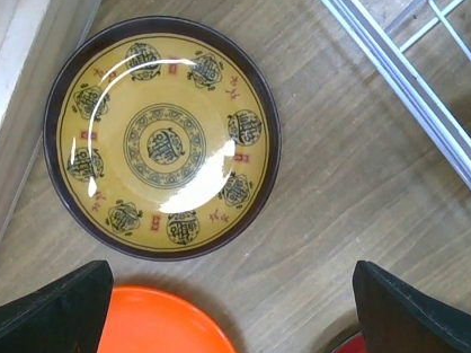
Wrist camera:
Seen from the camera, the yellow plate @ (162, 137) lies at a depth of 28.8 centimeters.
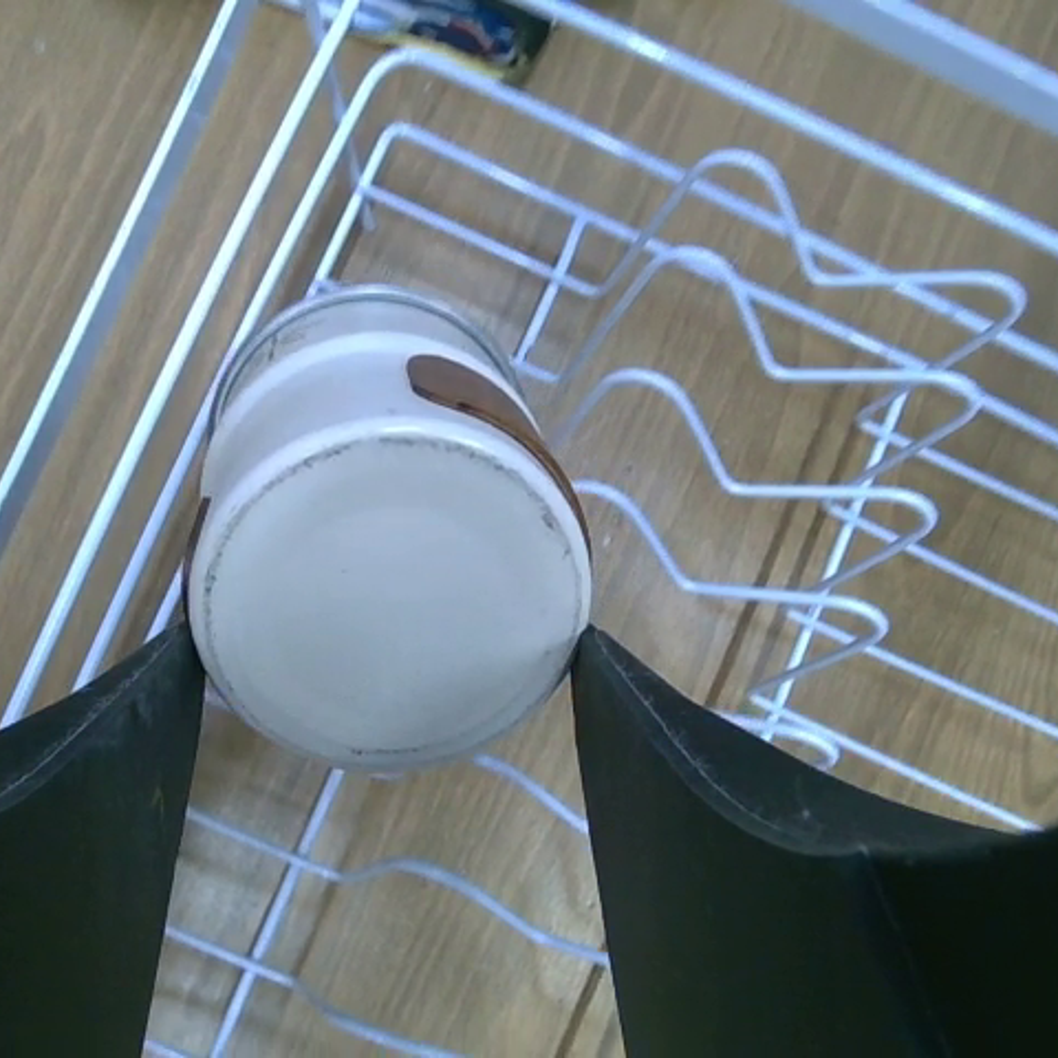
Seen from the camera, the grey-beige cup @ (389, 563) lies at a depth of 12.7 centimeters.
